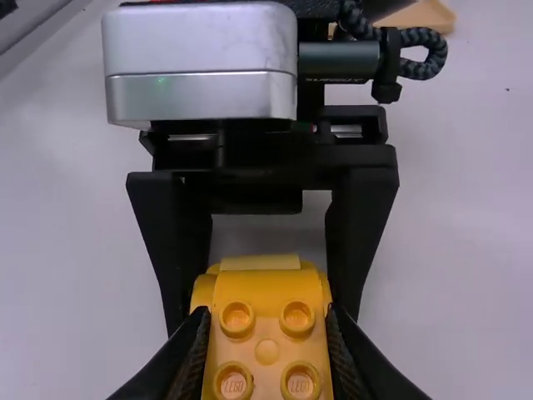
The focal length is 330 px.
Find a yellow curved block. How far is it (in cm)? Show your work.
Pixel: (266, 334)
Edge pixels: (209, 328), (326, 326)
Size in pixels = sqrt((326 - 209)^2 + (328 - 326)^2) = 117 px
Physical size ≈ 3.2 cm
Distance = focal length * physical size / size in pixels = 330 * 3.2 / 117 = 9.0 cm
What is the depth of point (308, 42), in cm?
9.3
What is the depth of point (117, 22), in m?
0.07
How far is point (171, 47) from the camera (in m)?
0.07
